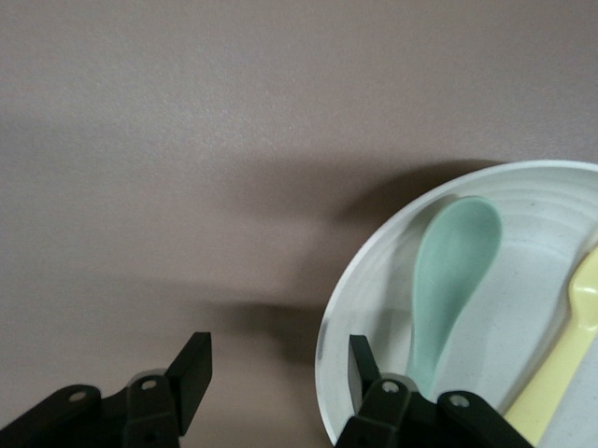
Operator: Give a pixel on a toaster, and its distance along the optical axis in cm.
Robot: I don't see a toaster.
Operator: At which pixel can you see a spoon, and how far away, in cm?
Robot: <453, 271>, 18 centimeters
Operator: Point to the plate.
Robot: <542, 215>
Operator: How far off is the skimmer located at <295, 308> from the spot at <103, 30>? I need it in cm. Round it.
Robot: I'd need a view that shows the skimmer, and this one doesn't.
